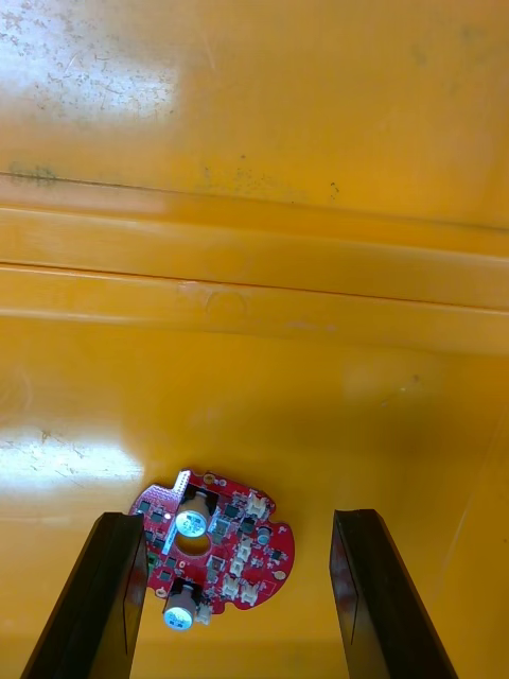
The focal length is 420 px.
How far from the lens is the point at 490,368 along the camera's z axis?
204 millimetres

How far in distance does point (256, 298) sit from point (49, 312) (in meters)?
0.06

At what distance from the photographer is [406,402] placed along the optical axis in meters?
0.21

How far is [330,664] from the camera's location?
27.4 centimetres

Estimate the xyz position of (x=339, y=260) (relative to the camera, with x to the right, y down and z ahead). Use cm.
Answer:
(2.6, -1.9, 11.5)

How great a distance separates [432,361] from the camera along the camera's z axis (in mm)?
201

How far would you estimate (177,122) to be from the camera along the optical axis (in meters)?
0.16

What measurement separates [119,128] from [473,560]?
0.30 meters

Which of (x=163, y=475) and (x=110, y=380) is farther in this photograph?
(x=163, y=475)

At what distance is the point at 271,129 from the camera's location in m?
0.16

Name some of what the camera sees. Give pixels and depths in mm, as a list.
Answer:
- board [213,553]: 220 mm

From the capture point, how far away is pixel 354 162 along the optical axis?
0.547 ft

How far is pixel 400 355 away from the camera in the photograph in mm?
198

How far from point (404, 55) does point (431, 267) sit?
94 mm

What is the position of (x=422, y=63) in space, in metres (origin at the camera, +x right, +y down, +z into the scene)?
(0.067, -0.101, 0.156)

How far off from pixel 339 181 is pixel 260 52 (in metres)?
0.06

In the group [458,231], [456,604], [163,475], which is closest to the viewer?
[458,231]

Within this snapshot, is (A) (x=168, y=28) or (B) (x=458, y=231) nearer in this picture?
(A) (x=168, y=28)
